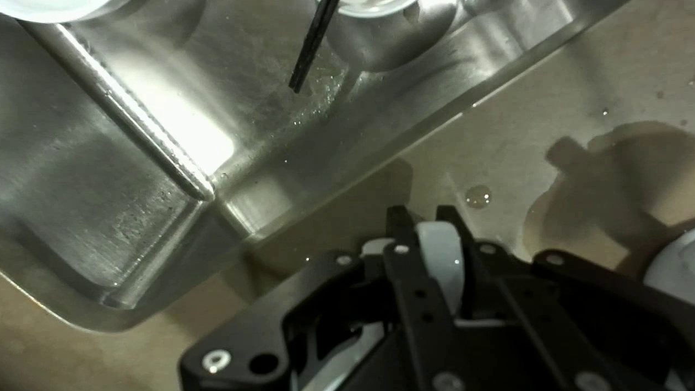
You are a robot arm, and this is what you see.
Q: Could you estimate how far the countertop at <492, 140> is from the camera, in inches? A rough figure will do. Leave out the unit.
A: 7
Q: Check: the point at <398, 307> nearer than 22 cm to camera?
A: Yes
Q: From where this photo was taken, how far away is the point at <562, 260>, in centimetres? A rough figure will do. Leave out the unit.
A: 12
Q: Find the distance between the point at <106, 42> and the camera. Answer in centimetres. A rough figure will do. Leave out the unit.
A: 34
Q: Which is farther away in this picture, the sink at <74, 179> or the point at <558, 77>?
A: sink at <74, 179>
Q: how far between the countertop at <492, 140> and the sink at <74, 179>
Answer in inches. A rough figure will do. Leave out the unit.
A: 11
